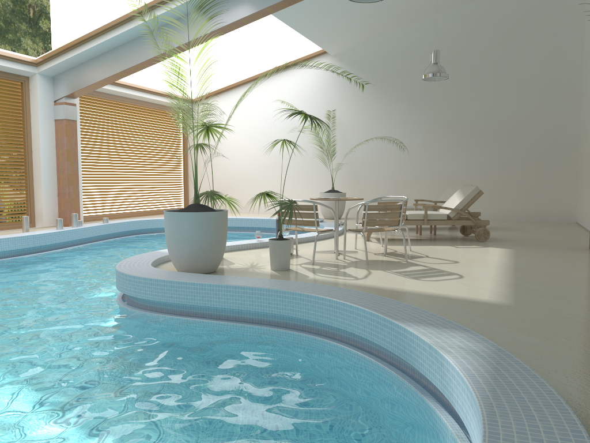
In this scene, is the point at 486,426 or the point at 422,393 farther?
the point at 422,393

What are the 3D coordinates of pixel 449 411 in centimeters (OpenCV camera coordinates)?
(82, 100, 270)

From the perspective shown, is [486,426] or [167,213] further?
[167,213]

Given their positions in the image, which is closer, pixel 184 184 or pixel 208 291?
pixel 208 291

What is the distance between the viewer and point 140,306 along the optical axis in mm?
4901

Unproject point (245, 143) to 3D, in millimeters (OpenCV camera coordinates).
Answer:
(-1403, -2182, 14385)

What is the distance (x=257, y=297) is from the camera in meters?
4.23

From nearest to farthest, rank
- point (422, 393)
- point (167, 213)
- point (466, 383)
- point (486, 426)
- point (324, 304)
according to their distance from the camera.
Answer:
point (486, 426)
point (466, 383)
point (422, 393)
point (324, 304)
point (167, 213)

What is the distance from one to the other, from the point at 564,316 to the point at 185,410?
2662 millimetres

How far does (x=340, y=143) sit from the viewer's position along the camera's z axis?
43.6 feet

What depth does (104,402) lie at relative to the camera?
282 centimetres

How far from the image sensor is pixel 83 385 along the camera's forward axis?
10.0ft

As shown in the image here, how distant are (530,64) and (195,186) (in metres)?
9.30

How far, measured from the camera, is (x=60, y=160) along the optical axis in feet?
34.5

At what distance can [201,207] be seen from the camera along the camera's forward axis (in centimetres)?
523

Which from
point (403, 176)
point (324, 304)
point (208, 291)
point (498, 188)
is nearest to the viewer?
point (324, 304)

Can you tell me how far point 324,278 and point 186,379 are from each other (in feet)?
7.00

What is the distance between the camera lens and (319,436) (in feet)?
7.99

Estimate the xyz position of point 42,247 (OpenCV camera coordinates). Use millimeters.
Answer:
(-4286, 445, 8668)

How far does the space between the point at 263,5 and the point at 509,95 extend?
6295 millimetres

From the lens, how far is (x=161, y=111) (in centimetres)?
1444

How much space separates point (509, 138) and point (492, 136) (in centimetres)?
38

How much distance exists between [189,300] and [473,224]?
5.10 m
